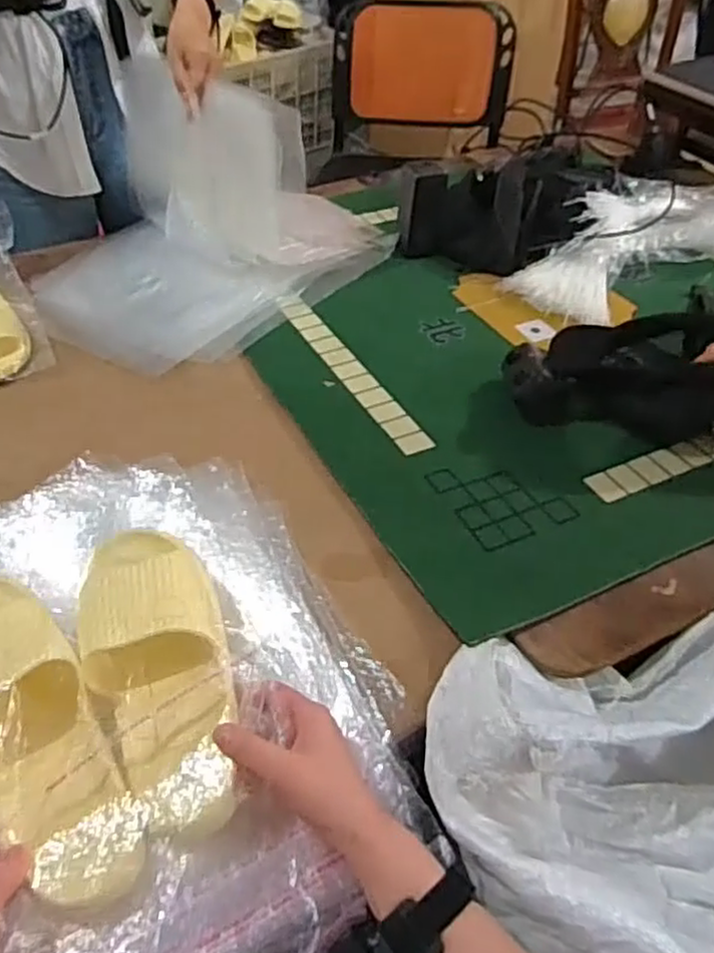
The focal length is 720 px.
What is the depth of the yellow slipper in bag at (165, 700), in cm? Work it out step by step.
Edges: (130, 530), (187, 834)
Physical size ≈ 23.6 cm
Size in the image = √((187 - 130)² + (834 - 530)²) = 309 px
Distance = focal length × physical size / size in the image = 720 × 23.6 / 309 = 55.0 cm
